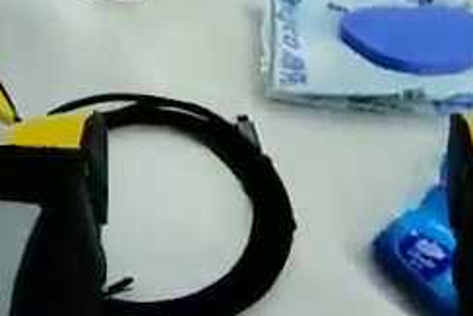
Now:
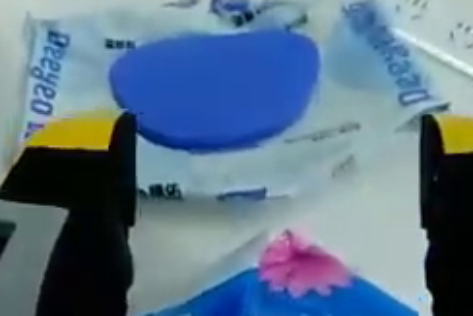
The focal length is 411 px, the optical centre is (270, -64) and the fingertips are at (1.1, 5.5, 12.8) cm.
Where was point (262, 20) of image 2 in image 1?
[438, 3]
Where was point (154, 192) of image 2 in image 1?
[406, 95]
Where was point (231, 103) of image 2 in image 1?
[439, 48]
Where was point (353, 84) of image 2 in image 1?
out of view
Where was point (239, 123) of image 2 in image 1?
[446, 58]
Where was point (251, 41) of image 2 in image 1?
[439, 13]
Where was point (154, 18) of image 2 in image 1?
out of view
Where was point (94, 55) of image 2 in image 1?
[320, 12]
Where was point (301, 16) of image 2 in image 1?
[465, 3]
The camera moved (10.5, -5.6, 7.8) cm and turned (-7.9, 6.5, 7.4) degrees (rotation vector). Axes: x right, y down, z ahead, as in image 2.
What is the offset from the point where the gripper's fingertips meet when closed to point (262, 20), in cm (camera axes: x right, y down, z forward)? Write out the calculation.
In image 1: (438, 3)
Lens distortion: too large to triangulate
Depth by eye ≈ 23.8 cm
Right of the camera = (x - centre x) * depth / focal length = (262 - 270) * 23.8 / 411 = -0.5 cm
Down from the camera = (y - centre y) * depth / focal length = (20 - (-64)) * 23.8 / 411 = 4.9 cm
Offset = (right, down, depth) - fingertips = (-0.5, 4.9, 23.8) - (1.1, 5.5, 12.8) = (-1.6, -0.6, 11.0) cm
Between the fingers? no
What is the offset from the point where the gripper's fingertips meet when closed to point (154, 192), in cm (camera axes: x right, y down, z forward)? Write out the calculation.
In image 1: (406, 95)
Lens distortion: too large to triangulate
Depth by eye ≈ 14.1 cm
Right of the camera ≈ -4.8 cm
Down from the camera ≈ 10.6 cm
Offset = (right, down, depth) - fingertips = (-4.8, 10.6, 14.1) - (1.1, 5.5, 12.8) = (-5.9, 5.1, 1.3) cm
Between the fingers? no
